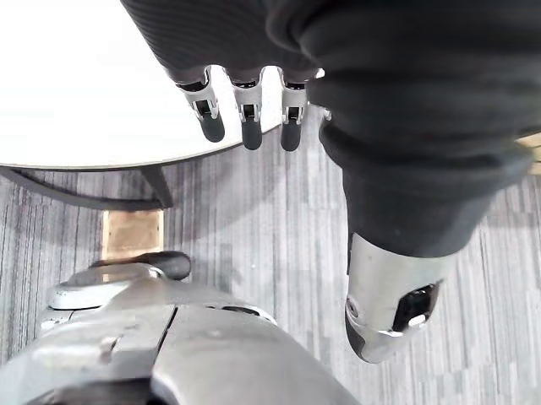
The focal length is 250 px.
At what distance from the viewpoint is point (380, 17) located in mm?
39

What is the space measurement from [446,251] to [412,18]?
0.058 meters

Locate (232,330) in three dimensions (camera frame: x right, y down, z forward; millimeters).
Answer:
(-25, 67, 142)

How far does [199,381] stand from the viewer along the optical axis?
0.113 m

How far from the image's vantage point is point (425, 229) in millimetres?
64

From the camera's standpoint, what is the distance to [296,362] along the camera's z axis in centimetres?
15.0

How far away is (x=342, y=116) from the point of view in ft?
0.188

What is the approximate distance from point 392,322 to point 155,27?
0.380 feet

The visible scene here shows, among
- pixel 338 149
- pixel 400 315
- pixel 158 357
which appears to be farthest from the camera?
pixel 158 357

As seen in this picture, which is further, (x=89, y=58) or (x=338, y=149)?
(x=89, y=58)

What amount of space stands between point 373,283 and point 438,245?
2.4cm

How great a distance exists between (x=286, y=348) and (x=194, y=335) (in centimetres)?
7.1

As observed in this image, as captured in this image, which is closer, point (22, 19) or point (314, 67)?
point (314, 67)

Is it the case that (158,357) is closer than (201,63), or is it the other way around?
(201,63)

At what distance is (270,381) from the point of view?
12.5 centimetres

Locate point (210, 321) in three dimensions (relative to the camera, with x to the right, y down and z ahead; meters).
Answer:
(-0.032, 0.054, 0.123)

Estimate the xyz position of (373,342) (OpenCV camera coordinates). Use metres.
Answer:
(0.037, 0.051, 0.098)

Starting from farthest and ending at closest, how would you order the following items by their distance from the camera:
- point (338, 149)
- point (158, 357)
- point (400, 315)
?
1. point (158, 357)
2. point (400, 315)
3. point (338, 149)

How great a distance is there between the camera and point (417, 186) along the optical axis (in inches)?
2.22

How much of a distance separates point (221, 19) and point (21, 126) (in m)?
0.131

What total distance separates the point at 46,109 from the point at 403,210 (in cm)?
17.6

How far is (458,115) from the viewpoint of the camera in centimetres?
4.2

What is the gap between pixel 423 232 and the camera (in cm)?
6.5
